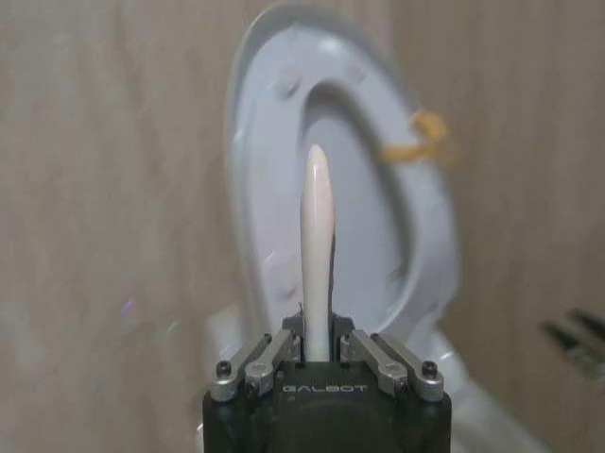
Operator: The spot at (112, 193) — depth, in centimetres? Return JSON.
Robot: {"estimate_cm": 52}
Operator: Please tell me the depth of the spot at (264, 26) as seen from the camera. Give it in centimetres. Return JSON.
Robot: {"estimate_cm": 43}
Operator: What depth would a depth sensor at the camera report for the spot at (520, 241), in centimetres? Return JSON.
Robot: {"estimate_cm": 73}
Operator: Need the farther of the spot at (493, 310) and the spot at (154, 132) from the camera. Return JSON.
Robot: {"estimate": "spot at (493, 310)"}
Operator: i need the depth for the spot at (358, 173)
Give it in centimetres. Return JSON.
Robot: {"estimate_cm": 52}
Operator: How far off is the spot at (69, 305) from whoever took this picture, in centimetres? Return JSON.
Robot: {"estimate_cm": 49}
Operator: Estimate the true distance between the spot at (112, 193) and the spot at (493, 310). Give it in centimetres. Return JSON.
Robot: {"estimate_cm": 91}
